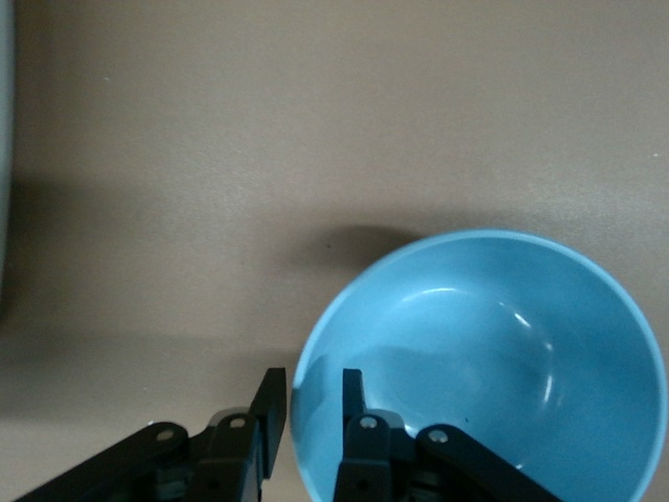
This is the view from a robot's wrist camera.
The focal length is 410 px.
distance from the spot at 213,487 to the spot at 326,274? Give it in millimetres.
117
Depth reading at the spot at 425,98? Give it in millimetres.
186
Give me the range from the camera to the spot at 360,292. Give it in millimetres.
162
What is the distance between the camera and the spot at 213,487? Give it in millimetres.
86
